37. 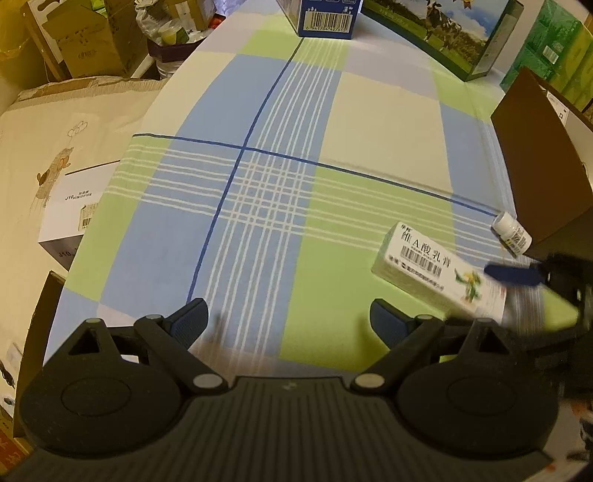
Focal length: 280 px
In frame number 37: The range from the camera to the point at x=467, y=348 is 6.6 cm.
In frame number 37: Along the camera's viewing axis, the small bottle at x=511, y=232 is 22.1 cm out.
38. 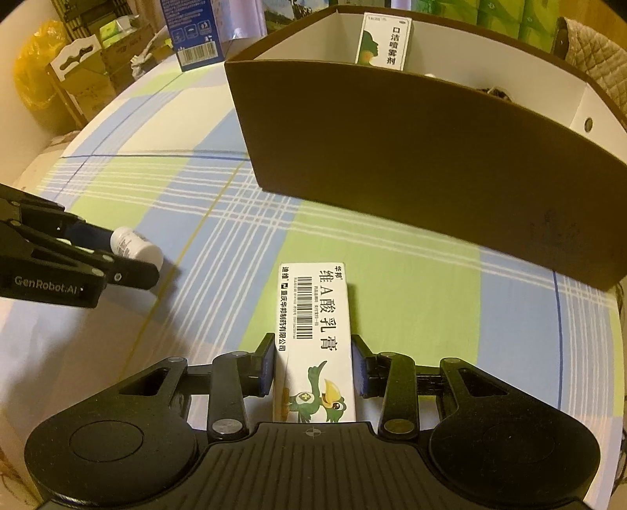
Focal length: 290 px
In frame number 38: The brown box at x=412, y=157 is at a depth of 16.1 cm.
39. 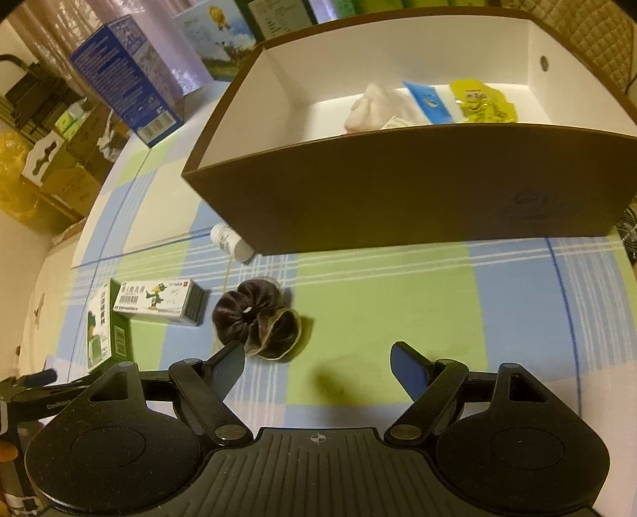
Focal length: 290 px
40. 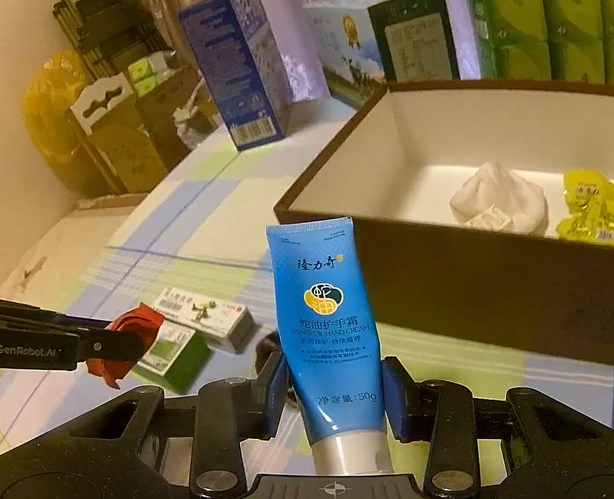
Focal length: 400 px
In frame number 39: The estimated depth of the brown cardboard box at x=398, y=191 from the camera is 17.7 cm.
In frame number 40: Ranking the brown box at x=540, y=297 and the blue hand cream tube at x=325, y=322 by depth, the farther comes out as the brown box.
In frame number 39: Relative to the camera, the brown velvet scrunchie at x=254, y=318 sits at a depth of 21.9 cm.
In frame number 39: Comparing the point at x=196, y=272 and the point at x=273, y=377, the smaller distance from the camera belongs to the point at x=273, y=377.
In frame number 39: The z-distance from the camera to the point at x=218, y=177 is 18.1 cm.
